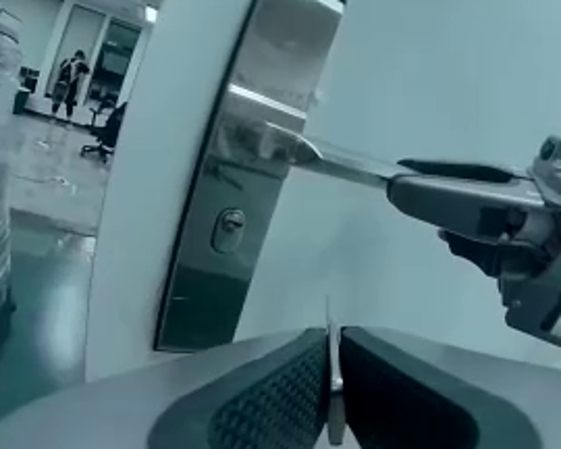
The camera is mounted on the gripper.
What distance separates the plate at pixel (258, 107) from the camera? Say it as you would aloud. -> Twenty-two centimetres.
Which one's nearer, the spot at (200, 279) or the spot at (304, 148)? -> The spot at (304, 148).
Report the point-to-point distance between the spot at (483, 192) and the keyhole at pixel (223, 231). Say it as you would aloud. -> Nineteen centimetres.
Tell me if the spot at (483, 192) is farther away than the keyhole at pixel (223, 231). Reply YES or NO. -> NO.
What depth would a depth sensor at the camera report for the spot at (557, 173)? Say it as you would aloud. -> Fifteen centimetres.
